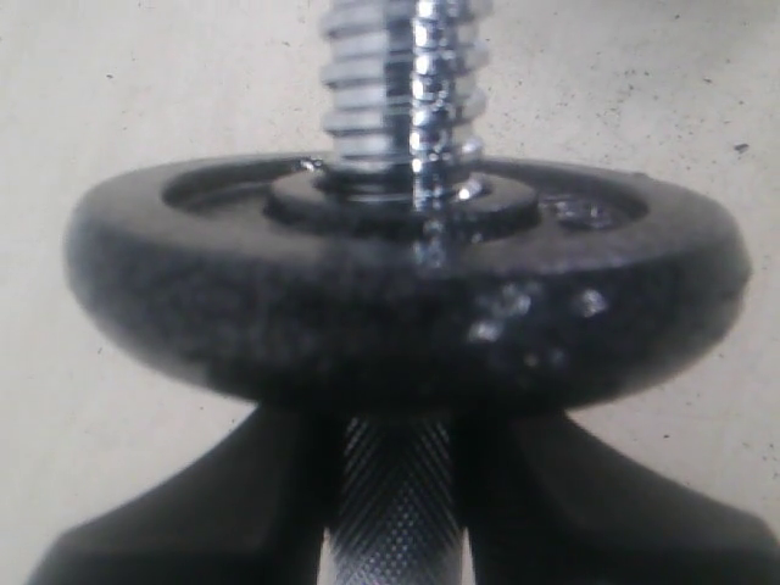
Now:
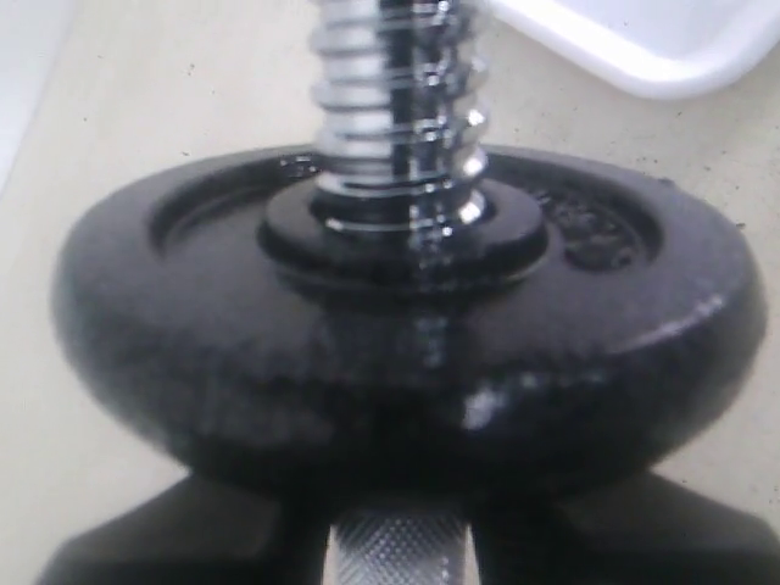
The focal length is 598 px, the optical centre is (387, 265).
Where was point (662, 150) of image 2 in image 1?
[655, 59]
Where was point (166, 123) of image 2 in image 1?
[91, 48]
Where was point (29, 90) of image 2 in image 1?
out of view
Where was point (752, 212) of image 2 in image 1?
[759, 129]
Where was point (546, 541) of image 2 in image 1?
on the gripper
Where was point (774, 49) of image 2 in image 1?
out of view
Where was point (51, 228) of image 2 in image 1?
out of view
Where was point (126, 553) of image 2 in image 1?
on the gripper
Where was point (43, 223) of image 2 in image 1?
out of view
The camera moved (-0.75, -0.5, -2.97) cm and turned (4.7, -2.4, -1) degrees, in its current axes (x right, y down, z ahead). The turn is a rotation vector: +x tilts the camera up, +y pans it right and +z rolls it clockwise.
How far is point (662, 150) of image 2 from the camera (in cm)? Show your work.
Match in image 1: (655, 59)
Lens distortion: small
Corrected for the turn = (655, 59) rotated by (-4.7, 2.4, 1) degrees = (682, 114)
Shift in y = 114 - 150 = -36 px
Pixels from centre = 114 - 265 = -151 px
Depth = (focal length * move down - pixels from centre * move ahead) / shift = (598 * (-0.5) - (-151) * (-2.97)) / (-36) = (-299 - 448.47) / (-36) = -747.47 / (-36) = 20.8 cm
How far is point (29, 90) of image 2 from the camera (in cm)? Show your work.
Match in image 1: out of view, so can't triangulate
Depth by eye ≈ 40.5 cm
